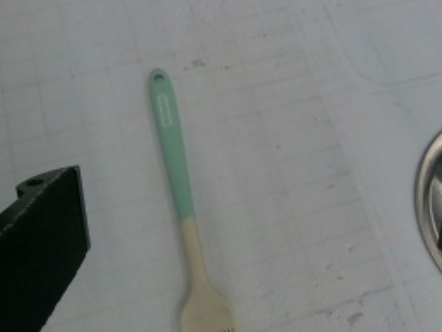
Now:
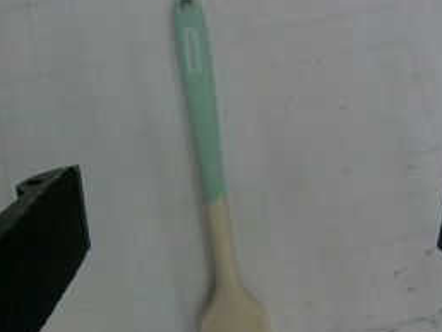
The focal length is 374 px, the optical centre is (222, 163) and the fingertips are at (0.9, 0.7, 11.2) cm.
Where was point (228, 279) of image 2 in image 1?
[200, 279]
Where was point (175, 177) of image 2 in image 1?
[155, 204]
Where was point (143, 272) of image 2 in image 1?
[132, 280]
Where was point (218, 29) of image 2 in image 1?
[183, 95]
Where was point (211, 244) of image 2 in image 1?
[185, 253]
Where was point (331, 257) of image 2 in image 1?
[278, 258]
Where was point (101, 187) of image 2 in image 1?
[97, 215]
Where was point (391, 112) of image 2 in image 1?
[313, 147]
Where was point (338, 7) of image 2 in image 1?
[268, 76]
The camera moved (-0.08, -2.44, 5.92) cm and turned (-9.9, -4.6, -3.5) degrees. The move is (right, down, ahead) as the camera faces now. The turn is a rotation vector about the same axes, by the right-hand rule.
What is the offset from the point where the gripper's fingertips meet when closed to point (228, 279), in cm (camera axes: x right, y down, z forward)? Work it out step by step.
Match in image 1: (200, 279)
Lens distortion: small
Corrected for the turn = (200, 279) rotated by (9.9, 4.6, 3.5) degrees = (226, 210)
Parallax in y = 210 - 279 = -69 px
Pixels from centre = 210 - 163 = 47 px
Depth = (focal length · move down - pixels from centre · move ahead) / parallax = (374 · (-2.44) - 47 · 5.92) / (-69) = (-912.56 - 278.24) / (-69) = -1190.8 / (-69) = 17.3 cm
Right of the camera = (x - centre x) · depth / focal length = (228 - 222) · 17.3 / 374 = 0.3 cm
Down from the camera = (y - centre y) · depth / focal length = (279 - 163) · 17.3 / 374 = 5.4 cm
From the fingertips = (right, down, depth) - fingertips = (0.3, 5.4, 17.3) - (0.9, 0.7, 11.2) = (-0.6, 4.7, 6.1) cm
If I closed now, would that point be between the fingertips? no
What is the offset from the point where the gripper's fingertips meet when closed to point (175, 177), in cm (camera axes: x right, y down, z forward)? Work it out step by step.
Match in image 1: (155, 204)
Lens distortion: small
Corrected for the turn = (155, 204) rotated by (9.9, 4.6, 3.5) degrees = (185, 136)
Parallax in y = 136 - 177 = -41 px
Pixels from centre = 136 - 163 = -27 px
Depth = (focal length · move down - pixels from centre · move ahead) / parallax = (374 · (-2.44) - (-27) · 5.92) / (-41) = (-912.56 - (-159.84)) / (-41) = -752.72 / (-41) = 18.4 cm
Right of the camera = (x - centre x) · depth / focal length = (175 - 222) · 18.4 / 374 = -2.3 cm
Down from the camera = (y - centre y) · depth / focal length = (177 - 163) · 18.4 / 374 = 0.7 cm
From the fingertips = (right, down, depth) - fingertips = (-2.3, 0.7, 18.4) - (0.9, 0.7, 11.2) = (-3.2, 0.0, 7.2) cm
If I closed now, would that point be between the fingertips? no
